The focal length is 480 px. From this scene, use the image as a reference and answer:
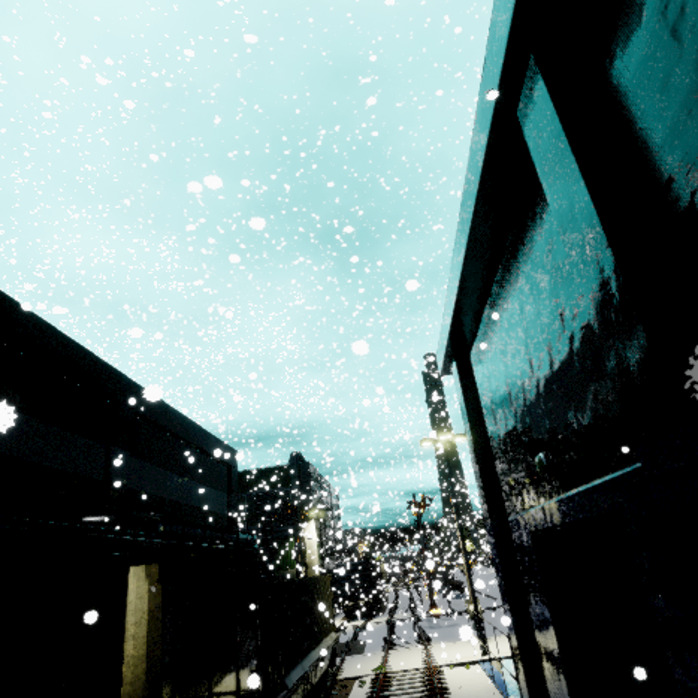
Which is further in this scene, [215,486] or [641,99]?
[215,486]

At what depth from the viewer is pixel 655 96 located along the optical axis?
460 centimetres

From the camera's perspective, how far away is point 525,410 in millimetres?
10127

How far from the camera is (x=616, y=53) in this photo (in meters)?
5.15

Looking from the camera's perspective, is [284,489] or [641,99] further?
[284,489]

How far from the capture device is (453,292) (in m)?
11.8

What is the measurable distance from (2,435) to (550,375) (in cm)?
1166

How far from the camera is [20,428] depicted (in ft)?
37.5

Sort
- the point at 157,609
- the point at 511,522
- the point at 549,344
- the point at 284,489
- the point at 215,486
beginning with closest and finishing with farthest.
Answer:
the point at 549,344 → the point at 157,609 → the point at 511,522 → the point at 215,486 → the point at 284,489

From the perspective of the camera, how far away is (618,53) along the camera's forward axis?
202 inches

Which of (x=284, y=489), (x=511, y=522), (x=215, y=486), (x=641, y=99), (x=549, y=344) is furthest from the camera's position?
(x=284, y=489)

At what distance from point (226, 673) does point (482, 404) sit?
31.3 ft

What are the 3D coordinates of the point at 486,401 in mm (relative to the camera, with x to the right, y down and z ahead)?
(3997, 1524, 13705)

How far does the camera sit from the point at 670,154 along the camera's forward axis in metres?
4.50

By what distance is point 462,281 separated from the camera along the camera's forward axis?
36.2ft

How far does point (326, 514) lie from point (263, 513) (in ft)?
107

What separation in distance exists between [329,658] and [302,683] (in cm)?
575

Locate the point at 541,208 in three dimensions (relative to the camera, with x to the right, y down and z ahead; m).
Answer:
(3.16, -2.29, 7.76)

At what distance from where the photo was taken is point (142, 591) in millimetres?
10794

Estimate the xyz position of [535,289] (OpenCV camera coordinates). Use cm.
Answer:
(337, -107, 853)

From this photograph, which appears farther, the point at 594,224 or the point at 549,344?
the point at 549,344

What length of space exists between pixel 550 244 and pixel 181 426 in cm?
1652

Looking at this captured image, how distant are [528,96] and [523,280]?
350 cm
